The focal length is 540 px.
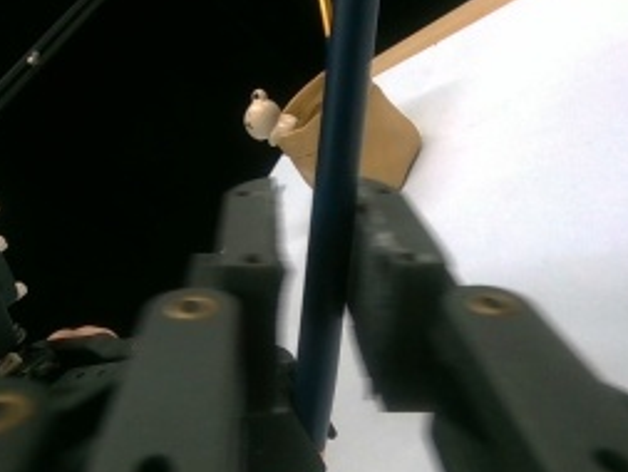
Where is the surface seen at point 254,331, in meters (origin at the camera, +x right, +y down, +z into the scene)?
(-0.009, 0.015, 0.081)

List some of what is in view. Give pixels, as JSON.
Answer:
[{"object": "dark handle", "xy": [343, 130]}]

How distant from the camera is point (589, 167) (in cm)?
24.9

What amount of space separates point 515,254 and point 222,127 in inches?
42.23

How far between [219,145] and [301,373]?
46.50 inches

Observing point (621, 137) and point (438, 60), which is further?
point (438, 60)

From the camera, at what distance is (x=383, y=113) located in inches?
13.84

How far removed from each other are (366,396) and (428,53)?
1.099 ft

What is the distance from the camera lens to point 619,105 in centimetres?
26.0

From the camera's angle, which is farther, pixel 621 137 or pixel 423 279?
pixel 621 137

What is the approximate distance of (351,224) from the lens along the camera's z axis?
9.3cm

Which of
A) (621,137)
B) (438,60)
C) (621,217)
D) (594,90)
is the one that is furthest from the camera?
(438,60)

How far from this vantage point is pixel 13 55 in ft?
3.33

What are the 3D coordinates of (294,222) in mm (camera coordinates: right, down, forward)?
(-18, -11, 461)

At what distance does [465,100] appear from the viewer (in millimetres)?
375

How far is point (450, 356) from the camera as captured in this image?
7.2 centimetres

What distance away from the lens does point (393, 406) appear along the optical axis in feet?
0.28

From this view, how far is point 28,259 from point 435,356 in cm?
112.9
